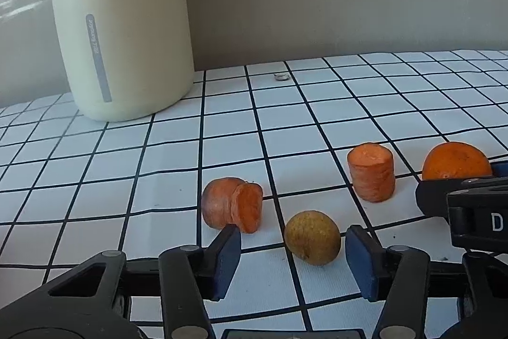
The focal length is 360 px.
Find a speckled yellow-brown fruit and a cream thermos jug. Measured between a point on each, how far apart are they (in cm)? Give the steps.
Speckled yellow-brown fruit: at (311, 233), depth ≈ 16.3 cm
Cream thermos jug: at (119, 0), depth ≈ 24.8 cm
Difference in the image plane ≈ 22.1 cm
Depth difference = 24.8 − 16.3 = 8.5 cm
Straight-line distance = √(difference in the image plane² + depth difference²) = √(22.1² + 8.5²) = 23.7 cm
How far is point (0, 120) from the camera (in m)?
0.324
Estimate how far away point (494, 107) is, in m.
0.311
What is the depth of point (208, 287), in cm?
9.4
